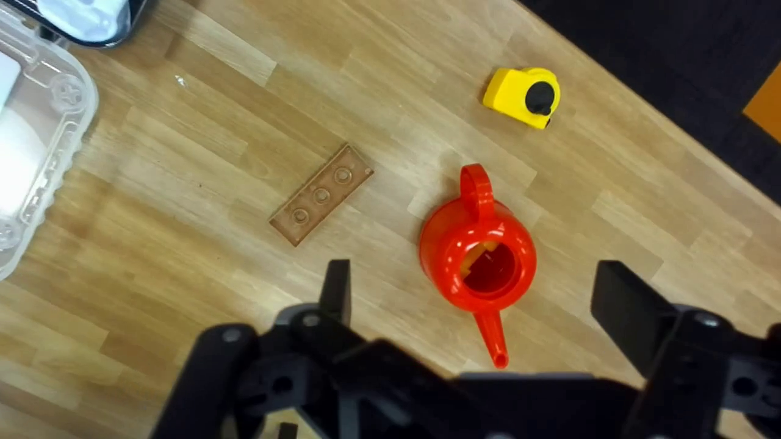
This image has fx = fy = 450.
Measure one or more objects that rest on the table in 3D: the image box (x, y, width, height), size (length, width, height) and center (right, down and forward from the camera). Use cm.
1. red plastic teapot: [419, 164, 118, 205]; [17.9, 9.7, 8.6]; [9.1, 4.2, 45.2] cm

